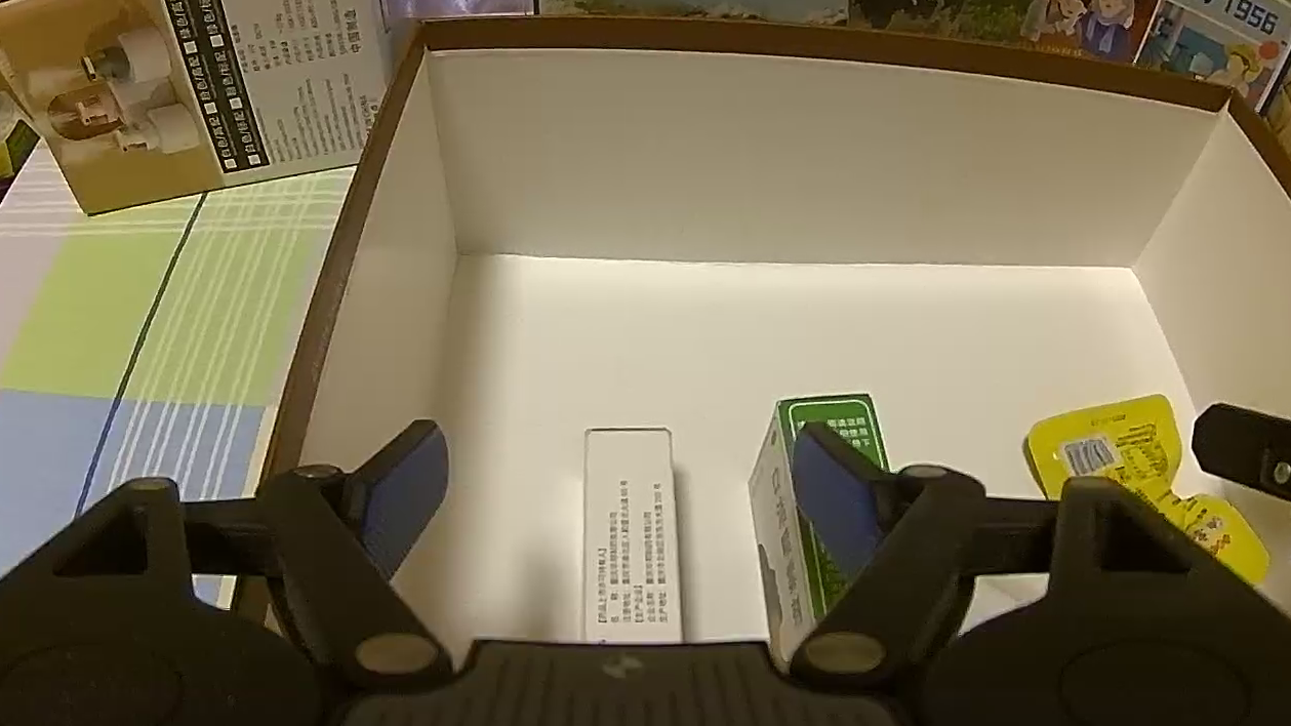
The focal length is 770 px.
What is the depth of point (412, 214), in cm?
24.9
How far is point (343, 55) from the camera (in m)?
0.320
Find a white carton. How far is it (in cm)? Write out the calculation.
Pixel: (633, 532)
Edge pixels: (583, 535), (677, 535)
Apparent span = 677 − 583 = 94 px
Actual span ≈ 2.7 cm
Distance = focal length × actual span ÷ apparent span = 770 × 2.7 ÷ 94 = 22.1 cm
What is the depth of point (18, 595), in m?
0.054
